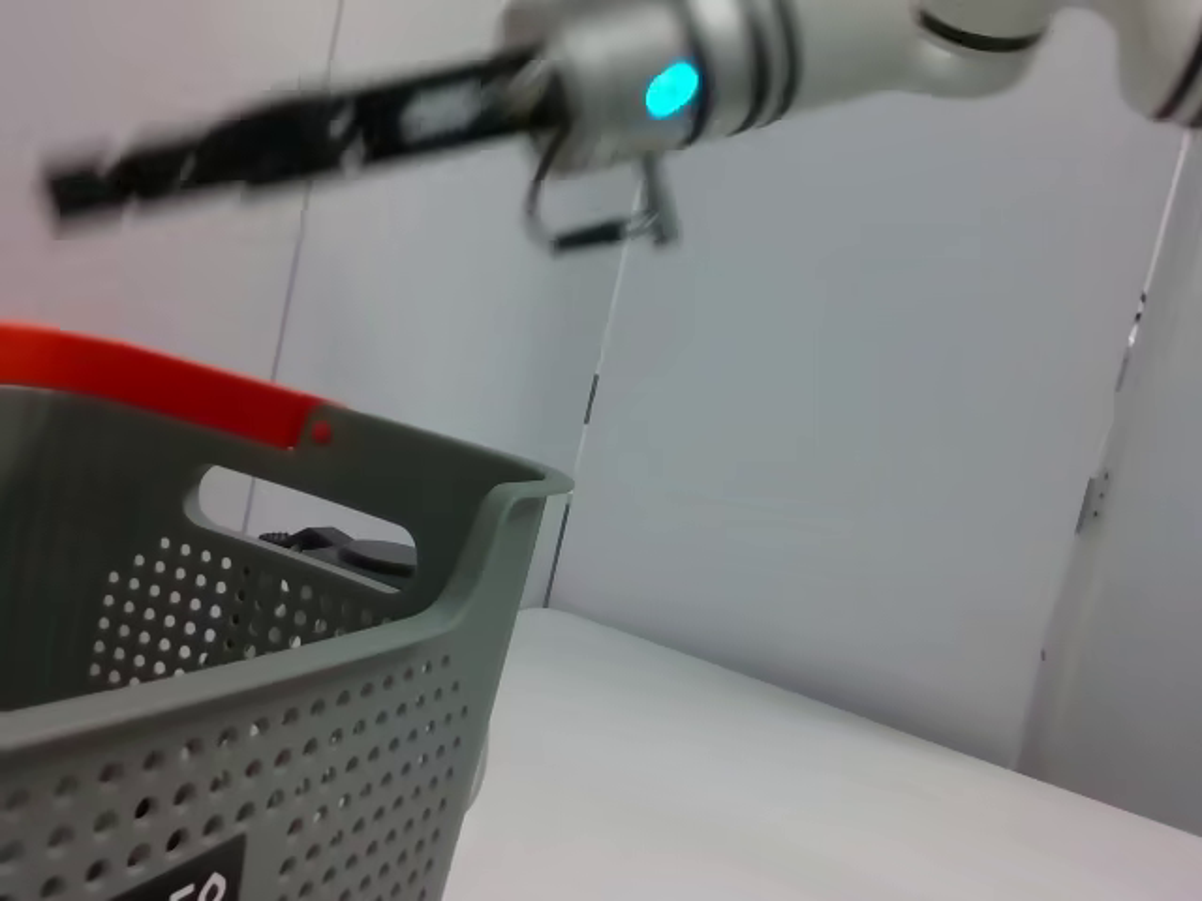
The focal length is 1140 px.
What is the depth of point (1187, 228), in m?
0.816
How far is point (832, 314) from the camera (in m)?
0.907
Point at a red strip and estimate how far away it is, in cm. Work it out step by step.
Location: (40, 357)
Endpoints: (150, 410), (163, 355)
Apparent span = √((163 - 150)² + (410 - 355)²) = 57 px
Physical span ≈ 2.3 cm
Depth = focal length · physical span / apparent span = 1140 · 2.3 / 57 = 46.0 cm
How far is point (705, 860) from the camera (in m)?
0.574
